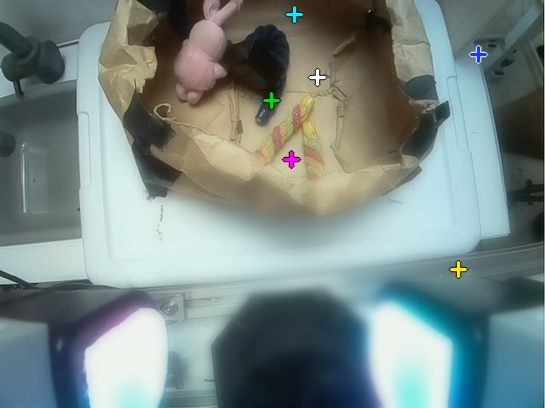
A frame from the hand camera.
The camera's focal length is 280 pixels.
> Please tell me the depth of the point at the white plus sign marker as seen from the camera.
30.8 cm
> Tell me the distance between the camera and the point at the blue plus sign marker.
32.3 cm
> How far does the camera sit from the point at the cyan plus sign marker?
30.6 cm
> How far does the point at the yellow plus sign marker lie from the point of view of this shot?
31.0 cm
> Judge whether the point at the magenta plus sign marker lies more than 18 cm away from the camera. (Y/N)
Y
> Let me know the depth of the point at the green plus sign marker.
30.0 cm
